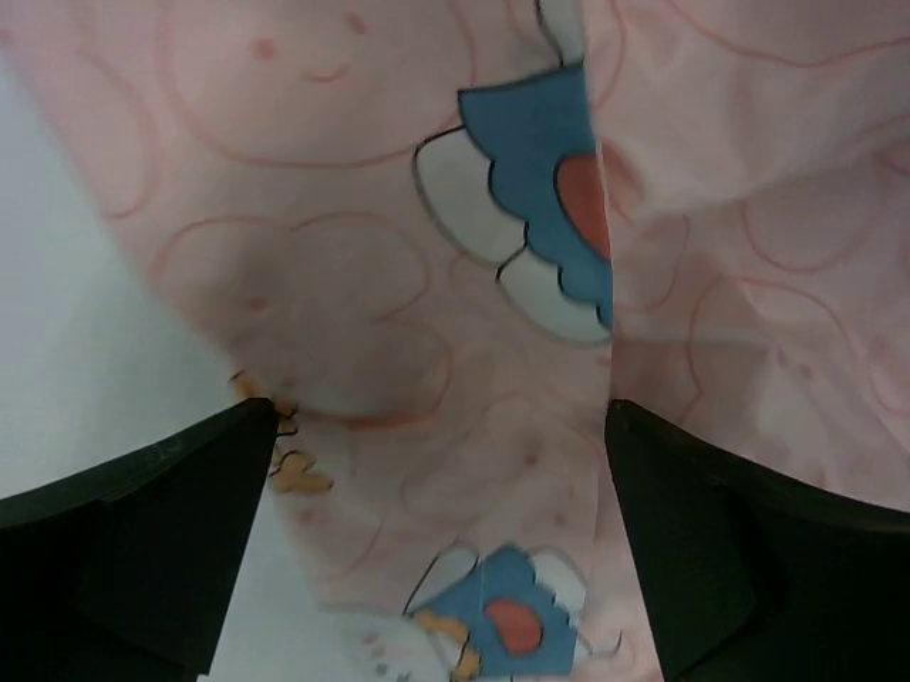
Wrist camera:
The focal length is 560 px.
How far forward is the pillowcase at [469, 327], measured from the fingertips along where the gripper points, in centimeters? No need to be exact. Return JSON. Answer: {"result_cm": 1}
